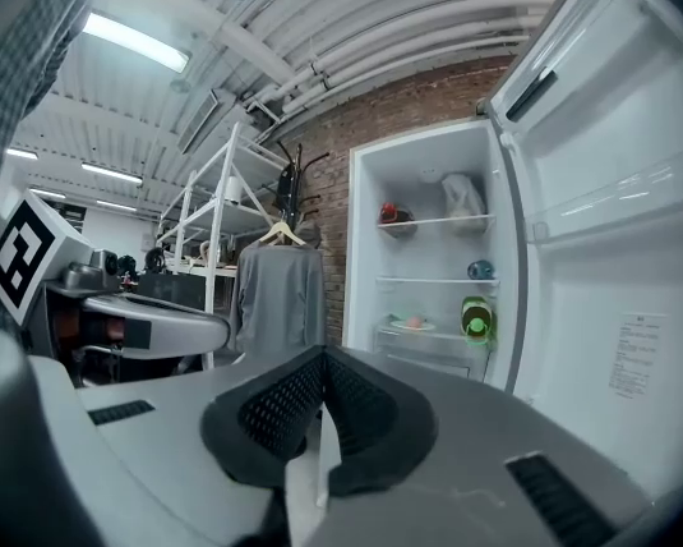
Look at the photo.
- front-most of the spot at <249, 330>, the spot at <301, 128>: The spot at <249, 330>.
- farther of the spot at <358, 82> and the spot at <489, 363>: The spot at <358, 82>.
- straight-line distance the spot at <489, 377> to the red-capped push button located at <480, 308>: Not in view.
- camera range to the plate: 25.4 inches.
